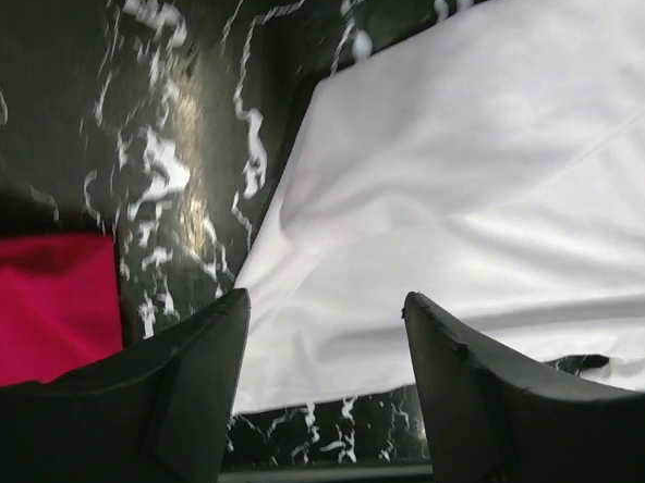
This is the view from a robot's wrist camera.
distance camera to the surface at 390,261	30 centimetres
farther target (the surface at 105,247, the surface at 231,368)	the surface at 105,247
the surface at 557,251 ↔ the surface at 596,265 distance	4 centimetres
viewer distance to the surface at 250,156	25 centimetres
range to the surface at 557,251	31 centimetres
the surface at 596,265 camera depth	32 centimetres
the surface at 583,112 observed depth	26 centimetres
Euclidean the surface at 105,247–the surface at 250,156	11 centimetres
